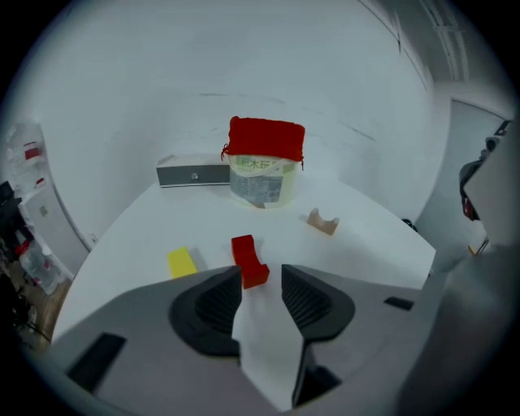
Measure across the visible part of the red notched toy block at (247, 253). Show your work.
Real size ≈ 6.5 cm
Edges: (241, 236), (258, 285)
Apparent size = √((258 - 241)² + (285 - 236)²) = 52 px
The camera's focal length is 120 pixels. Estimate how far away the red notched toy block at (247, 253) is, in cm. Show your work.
Depth = focal length × real size / apparent size = 120 × 6.5 / 52 = 15.0 cm
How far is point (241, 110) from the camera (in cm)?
38.5
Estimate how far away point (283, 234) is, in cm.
22.0
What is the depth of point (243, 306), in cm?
11.2
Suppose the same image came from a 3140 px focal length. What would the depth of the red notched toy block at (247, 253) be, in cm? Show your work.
Depth = focal length × real size / apparent size = 3140 × 6.5 / 52 = 392.5 cm
